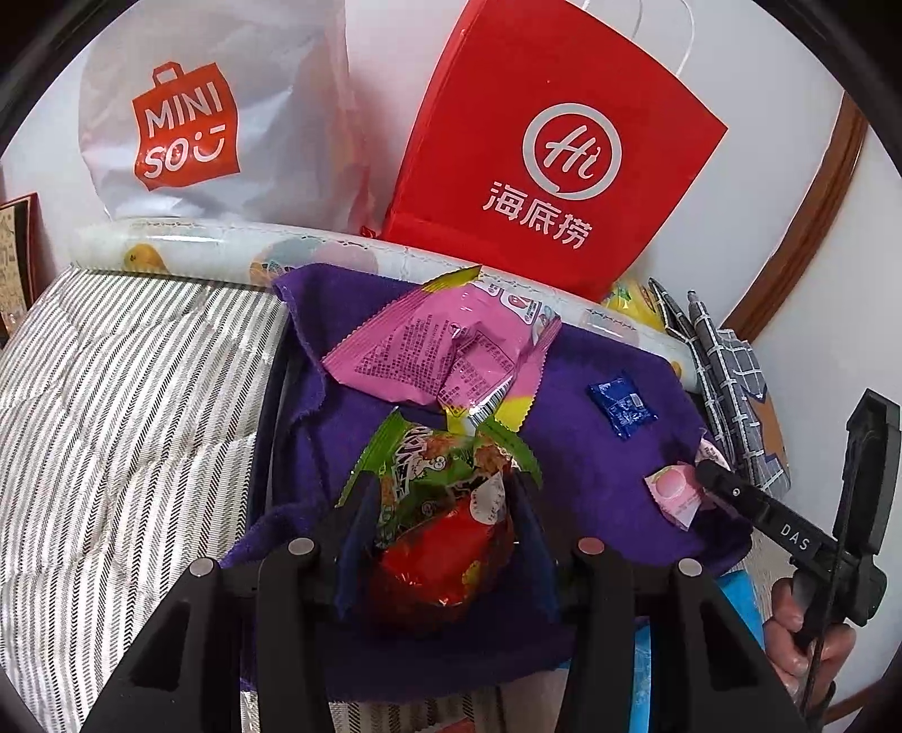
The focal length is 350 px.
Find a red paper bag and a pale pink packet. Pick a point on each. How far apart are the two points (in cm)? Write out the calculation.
Red paper bag: pixel (556, 146), depth ≈ 20.3 cm
Pale pink packet: pixel (455, 342), depth ≈ 15.7 cm
Difference across the image ≈ 18.1 cm
Depth difference = 20.3 − 15.7 = 4.6 cm
Straight-line distance = √(difference across the image² + depth difference²) = √(18.1² + 4.6²) = 18.7 cm
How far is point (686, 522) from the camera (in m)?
0.184
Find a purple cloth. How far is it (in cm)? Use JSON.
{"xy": [593, 472], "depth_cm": 20.8}
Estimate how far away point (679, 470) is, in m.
0.209
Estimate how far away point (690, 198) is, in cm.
34.5
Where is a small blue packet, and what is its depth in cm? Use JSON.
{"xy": [618, 398], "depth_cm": 25.1}
